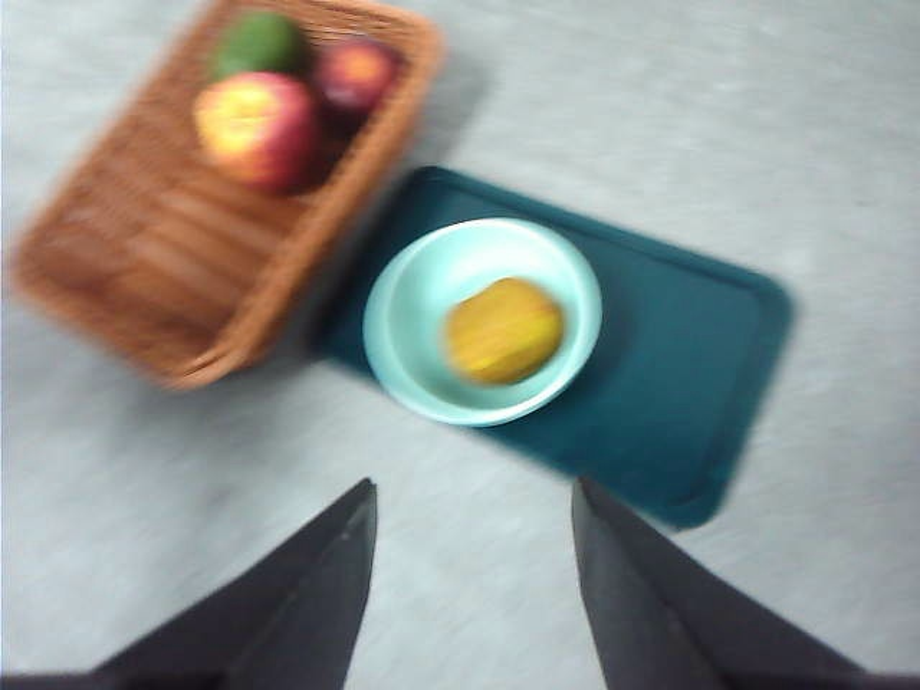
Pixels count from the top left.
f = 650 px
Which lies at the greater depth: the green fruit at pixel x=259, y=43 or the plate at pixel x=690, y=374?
The green fruit.

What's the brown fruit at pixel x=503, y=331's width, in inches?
2.7 inches.

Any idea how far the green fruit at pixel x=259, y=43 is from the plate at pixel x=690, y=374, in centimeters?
35.5 centimeters.

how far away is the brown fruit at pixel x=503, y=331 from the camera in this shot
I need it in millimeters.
352 millimeters.

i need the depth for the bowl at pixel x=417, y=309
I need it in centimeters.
38.4 centimeters.

